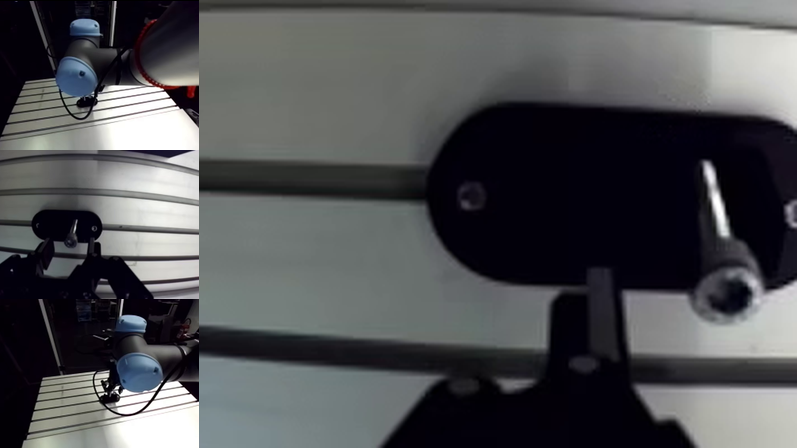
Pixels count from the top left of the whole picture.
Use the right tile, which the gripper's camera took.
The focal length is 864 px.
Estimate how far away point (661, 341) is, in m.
0.234
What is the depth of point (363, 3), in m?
0.211
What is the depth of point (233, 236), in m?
0.225
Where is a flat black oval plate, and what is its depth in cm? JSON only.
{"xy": [569, 189], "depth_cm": 21.0}
